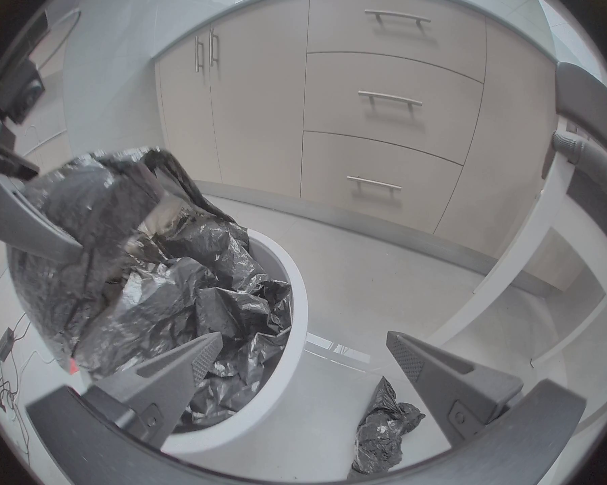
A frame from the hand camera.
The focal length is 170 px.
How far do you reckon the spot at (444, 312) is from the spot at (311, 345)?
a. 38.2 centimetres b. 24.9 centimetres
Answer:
a.
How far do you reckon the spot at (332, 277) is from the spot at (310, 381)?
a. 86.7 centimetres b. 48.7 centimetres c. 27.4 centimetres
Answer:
c.
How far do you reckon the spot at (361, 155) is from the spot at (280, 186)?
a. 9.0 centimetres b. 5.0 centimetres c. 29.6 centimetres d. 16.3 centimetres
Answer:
c.
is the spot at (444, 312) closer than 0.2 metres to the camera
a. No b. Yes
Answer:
a.
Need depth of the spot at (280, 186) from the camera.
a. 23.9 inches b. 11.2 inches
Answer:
a.
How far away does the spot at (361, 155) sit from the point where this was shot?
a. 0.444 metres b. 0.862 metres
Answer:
a.
